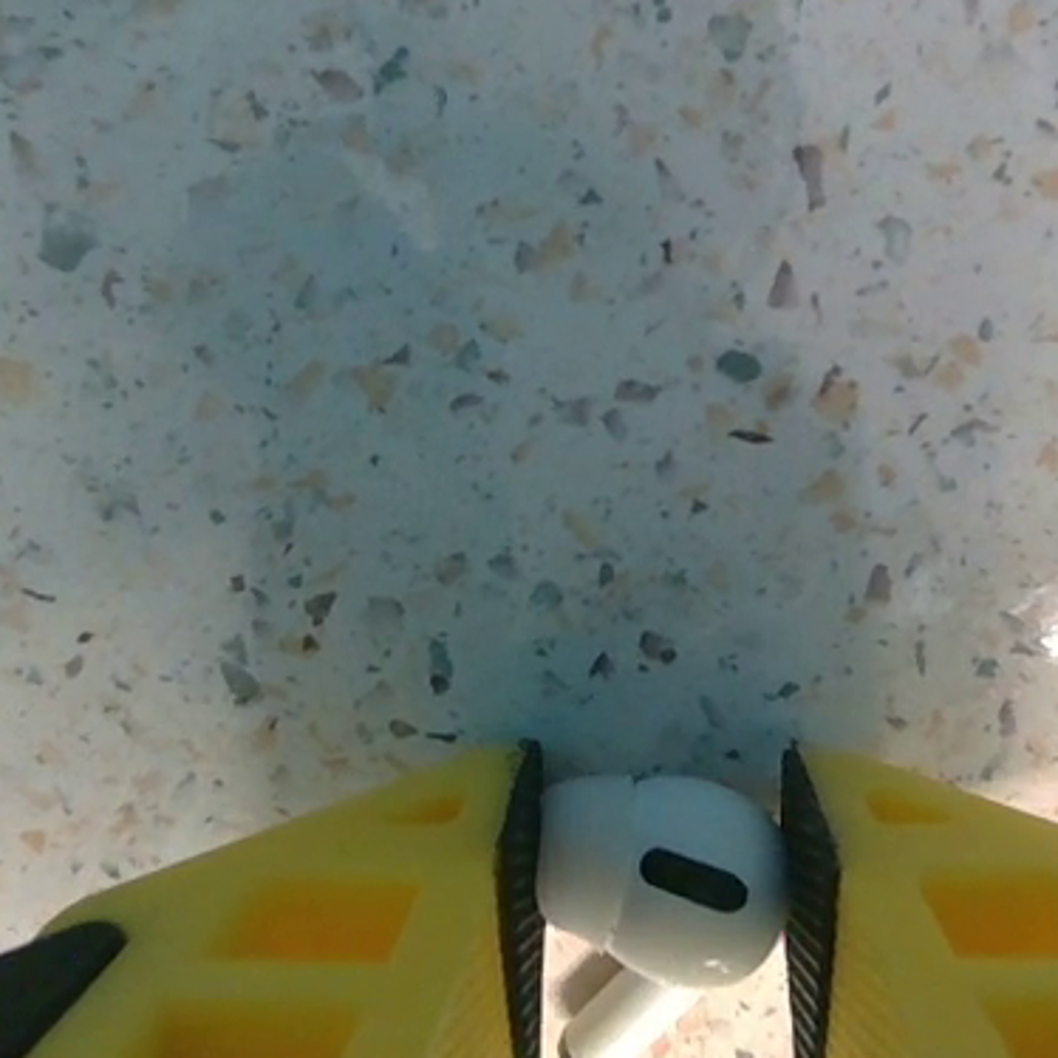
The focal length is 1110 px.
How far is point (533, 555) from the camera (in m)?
0.09
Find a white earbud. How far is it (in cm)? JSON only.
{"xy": [660, 869], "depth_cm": 8.3}
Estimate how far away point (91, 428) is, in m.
0.08
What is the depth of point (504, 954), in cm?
7.1
